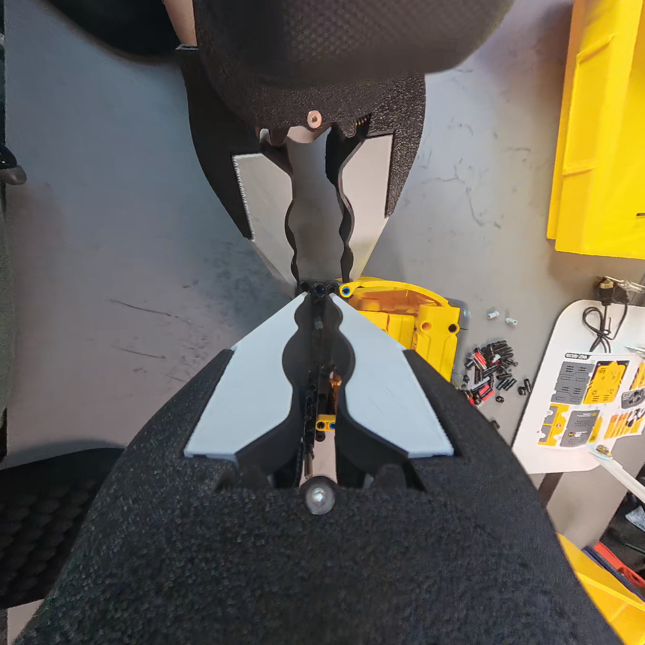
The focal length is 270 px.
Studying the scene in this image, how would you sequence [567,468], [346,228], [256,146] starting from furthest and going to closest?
[567,468], [346,228], [256,146]

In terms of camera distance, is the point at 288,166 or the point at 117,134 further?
the point at 117,134

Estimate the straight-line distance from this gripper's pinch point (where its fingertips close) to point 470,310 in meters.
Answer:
0.191

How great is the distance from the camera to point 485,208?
246mm

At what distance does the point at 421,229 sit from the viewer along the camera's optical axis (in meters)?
0.240

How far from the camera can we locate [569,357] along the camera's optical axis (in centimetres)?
30.6

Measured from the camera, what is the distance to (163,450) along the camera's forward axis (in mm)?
63

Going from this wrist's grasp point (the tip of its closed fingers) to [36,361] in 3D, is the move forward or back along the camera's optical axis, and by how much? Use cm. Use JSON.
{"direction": "forward", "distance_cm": 5.3}

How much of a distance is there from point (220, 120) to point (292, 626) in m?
0.144

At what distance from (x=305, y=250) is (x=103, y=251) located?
14.7 cm

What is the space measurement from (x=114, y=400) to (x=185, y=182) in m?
0.184

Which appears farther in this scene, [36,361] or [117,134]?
[36,361]

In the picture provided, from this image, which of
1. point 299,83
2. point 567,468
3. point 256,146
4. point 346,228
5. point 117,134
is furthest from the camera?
point 567,468

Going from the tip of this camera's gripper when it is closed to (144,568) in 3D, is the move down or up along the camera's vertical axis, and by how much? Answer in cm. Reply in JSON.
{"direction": "down", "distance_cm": 5.3}

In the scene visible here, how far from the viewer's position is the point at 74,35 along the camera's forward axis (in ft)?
0.538

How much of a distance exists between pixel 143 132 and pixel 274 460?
227mm

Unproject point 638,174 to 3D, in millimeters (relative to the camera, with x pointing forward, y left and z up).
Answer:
(263, -307, 144)

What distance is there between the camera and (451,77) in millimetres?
212

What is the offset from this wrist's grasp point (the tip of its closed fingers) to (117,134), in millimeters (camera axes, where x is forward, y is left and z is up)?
(28, 137, 111)

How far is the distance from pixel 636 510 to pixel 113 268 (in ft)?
8.267

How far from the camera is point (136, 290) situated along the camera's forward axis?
0.207 m

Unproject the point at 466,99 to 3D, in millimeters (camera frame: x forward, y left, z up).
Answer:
(218, -116, 180)

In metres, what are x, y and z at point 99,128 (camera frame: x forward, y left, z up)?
(0.178, 0.146, 0.128)

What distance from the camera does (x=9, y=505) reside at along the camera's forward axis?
0.210 metres

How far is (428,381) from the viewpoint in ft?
0.270

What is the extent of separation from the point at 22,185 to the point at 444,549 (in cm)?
28.4

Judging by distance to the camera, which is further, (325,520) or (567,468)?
(567,468)
